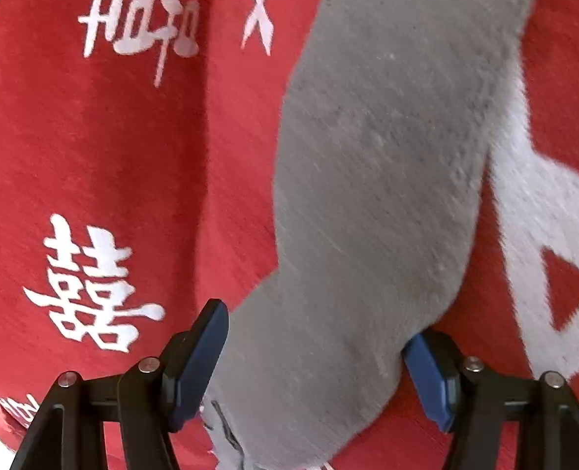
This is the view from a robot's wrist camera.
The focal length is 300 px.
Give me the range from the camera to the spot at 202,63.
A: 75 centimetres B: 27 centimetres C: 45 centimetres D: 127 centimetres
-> B
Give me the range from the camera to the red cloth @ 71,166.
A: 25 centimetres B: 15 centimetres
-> A
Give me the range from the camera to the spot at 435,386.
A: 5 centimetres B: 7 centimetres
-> B
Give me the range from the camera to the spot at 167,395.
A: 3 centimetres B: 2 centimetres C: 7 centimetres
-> C
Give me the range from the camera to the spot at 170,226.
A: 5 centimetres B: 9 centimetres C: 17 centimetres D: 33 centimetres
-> D
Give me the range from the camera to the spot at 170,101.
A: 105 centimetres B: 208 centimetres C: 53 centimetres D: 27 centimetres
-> D
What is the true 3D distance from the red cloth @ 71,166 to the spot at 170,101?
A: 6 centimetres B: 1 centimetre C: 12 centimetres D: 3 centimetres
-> C
